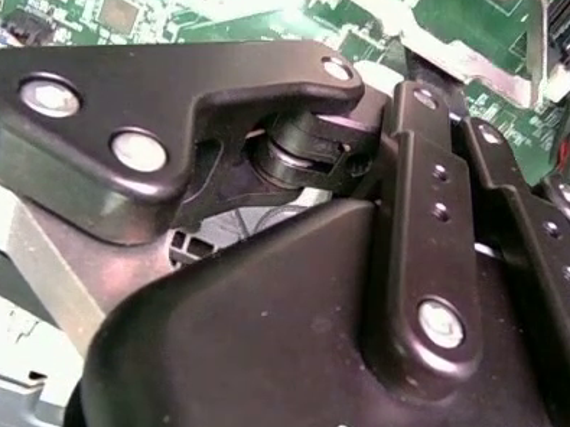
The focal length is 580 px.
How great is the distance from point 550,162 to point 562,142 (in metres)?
0.01

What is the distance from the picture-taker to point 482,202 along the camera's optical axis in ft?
0.32

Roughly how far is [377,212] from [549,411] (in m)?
0.04

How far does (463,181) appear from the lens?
0.298ft

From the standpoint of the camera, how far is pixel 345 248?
0.247 ft

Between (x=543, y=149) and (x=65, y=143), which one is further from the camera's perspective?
(x=543, y=149)

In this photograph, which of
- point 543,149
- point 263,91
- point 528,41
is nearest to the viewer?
point 263,91

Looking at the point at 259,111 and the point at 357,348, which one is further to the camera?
the point at 259,111

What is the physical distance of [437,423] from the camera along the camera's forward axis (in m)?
0.06

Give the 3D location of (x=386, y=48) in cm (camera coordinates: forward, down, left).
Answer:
(19.3, -5.5, -3.4)

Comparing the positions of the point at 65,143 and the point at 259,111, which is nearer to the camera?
the point at 65,143

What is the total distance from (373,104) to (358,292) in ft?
0.18

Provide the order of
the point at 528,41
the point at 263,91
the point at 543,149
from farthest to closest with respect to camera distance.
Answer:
the point at 543,149, the point at 528,41, the point at 263,91

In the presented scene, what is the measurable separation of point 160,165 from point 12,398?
0.17 meters

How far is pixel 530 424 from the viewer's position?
0.206 ft

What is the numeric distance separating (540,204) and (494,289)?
0.02m

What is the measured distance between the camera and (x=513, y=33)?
0.602ft

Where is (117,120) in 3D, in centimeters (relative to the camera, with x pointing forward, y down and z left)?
(7.5, -1.1, 2.1)

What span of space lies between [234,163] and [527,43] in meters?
0.13

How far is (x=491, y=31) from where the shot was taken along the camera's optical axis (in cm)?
18.4

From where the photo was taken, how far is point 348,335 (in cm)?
6.4

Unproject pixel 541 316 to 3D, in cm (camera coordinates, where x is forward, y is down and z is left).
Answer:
(7.3, 1.4, -3.4)

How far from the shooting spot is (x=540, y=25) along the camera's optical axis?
172mm
